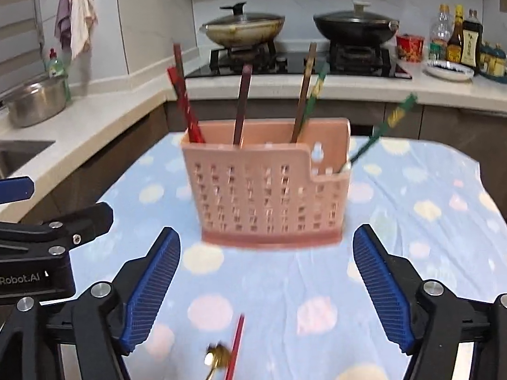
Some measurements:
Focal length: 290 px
The way the red chopstick at column 238, row 334 must go, vertically in the frame, to land at the pink perforated utensil holder at column 259, row 195 is up.
the on-screen vertical direction for getting the green chopstick at column 410, row 101 to the pink perforated utensil holder at column 259, row 195 is down
The horizontal direction the green chopstick at column 410, row 101 must move in the image to reach the red chopstick at column 238, row 334 is left.
The green chopstick at column 410, row 101 sits, compared with the pink perforated utensil holder at column 259, row 195, to the right in the photo.
